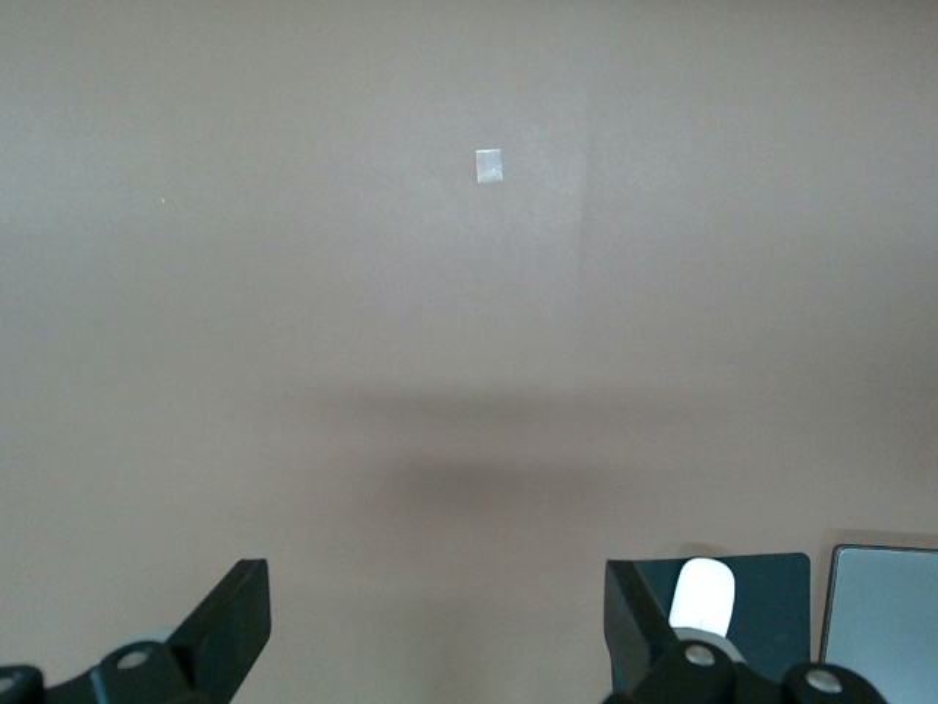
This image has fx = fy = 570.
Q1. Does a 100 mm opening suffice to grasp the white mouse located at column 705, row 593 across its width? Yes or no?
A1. Yes.

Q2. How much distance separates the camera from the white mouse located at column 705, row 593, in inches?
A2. Around 22.5 in.

